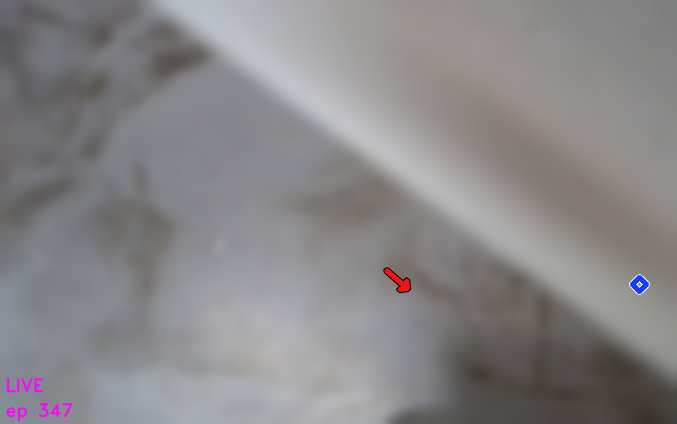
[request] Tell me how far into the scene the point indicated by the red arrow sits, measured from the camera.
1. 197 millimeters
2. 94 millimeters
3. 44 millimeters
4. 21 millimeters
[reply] 2.
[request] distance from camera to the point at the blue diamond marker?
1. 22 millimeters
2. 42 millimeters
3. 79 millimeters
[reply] 3.
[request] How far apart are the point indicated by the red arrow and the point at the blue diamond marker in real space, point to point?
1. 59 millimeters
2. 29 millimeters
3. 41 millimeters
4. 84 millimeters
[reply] 3.
